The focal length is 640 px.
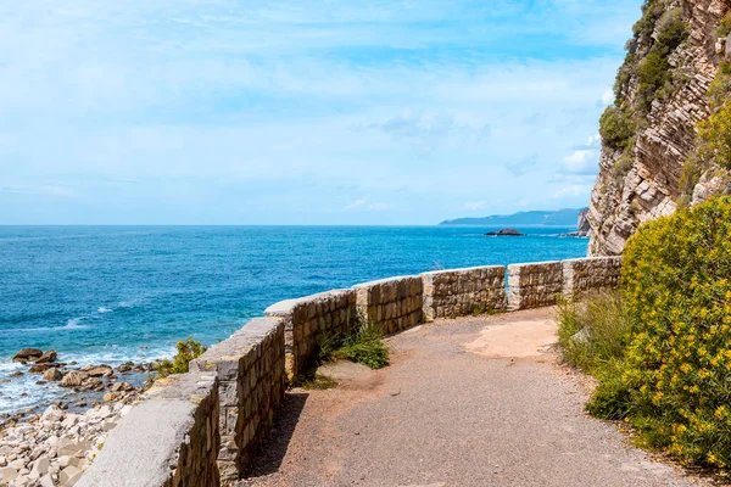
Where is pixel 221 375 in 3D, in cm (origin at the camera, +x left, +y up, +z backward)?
(138, -127, -614)

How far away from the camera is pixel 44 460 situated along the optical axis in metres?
12.1

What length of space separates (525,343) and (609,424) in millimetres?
4364

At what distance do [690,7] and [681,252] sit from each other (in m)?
18.7

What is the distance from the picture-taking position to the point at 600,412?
7.71 m

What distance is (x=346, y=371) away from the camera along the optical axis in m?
10.0

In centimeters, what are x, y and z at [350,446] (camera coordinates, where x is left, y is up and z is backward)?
(17, -225, -712)

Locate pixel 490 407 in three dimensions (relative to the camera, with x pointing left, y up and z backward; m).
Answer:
(-1.61, -2.11, -8.27)

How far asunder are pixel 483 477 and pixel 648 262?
3163 millimetres

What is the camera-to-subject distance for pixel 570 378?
947 centimetres

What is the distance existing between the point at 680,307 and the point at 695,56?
1772cm

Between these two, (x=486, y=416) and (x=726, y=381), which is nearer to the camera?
(x=726, y=381)

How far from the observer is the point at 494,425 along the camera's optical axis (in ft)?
24.9

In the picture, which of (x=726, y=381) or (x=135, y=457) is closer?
(x=135, y=457)

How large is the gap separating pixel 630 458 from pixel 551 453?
2.52 feet

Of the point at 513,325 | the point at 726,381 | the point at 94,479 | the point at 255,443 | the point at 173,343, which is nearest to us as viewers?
the point at 94,479

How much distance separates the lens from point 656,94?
75.8 ft

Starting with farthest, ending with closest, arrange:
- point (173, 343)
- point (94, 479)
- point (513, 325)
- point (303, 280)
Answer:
point (303, 280)
point (173, 343)
point (513, 325)
point (94, 479)

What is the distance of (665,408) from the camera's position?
6.43 metres

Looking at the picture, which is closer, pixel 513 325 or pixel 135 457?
pixel 135 457

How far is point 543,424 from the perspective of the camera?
7.59 metres

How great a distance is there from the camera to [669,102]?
72.2 feet

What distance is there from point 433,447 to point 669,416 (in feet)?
7.93
